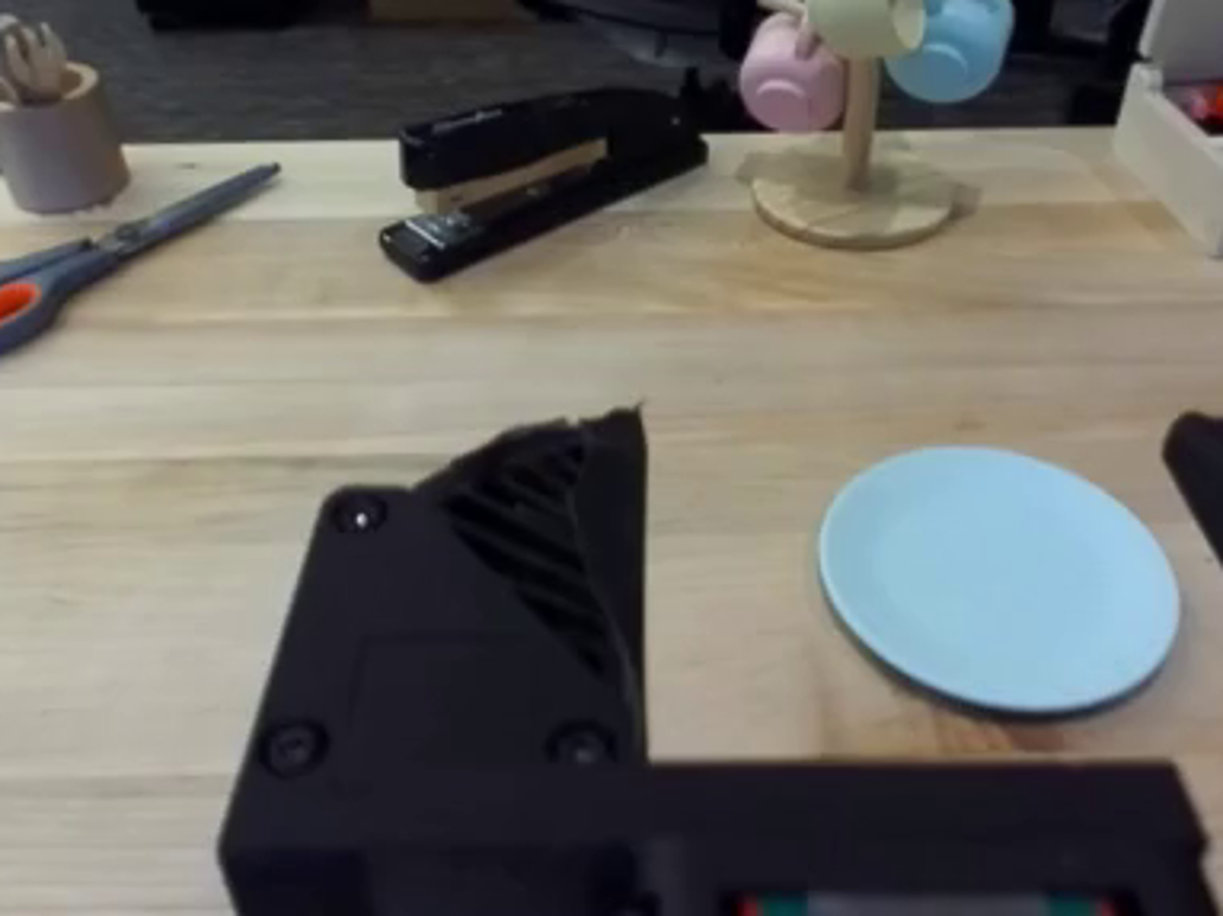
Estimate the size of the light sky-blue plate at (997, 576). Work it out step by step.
True span ≈ 11.3 cm
Edge pixels: (824, 521), (1172, 638)
Span in the image = √((1172 − 824)² + (638 − 521)²) = 367 px
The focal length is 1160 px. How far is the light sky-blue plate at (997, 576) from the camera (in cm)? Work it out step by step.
Depth = focal length × true span ÷ span in the image = 1160 × 11.3 ÷ 367 = 35.7 cm
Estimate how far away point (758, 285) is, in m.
0.536
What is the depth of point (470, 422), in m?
0.459
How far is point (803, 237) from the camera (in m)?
0.566
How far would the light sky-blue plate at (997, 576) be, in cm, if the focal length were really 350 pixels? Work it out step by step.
Depth = focal length × true span ÷ span in the image = 350 × 11.3 ÷ 367 = 10.8 cm
